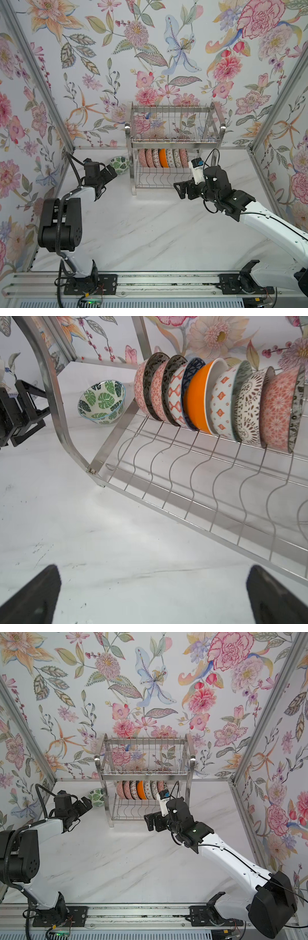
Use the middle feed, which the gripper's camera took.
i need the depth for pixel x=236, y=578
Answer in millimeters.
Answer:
Its depth is about 276 mm.
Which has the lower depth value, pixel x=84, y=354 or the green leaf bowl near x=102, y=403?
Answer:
The green leaf bowl near x=102, y=403, it seems.
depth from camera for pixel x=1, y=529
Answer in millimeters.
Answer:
Close to 410 mm.
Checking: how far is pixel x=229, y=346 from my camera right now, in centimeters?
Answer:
Around 45.2 cm.
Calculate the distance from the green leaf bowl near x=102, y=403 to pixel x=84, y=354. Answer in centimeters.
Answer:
Straight line: 32.3 cm.
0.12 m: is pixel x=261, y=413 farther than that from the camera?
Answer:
yes
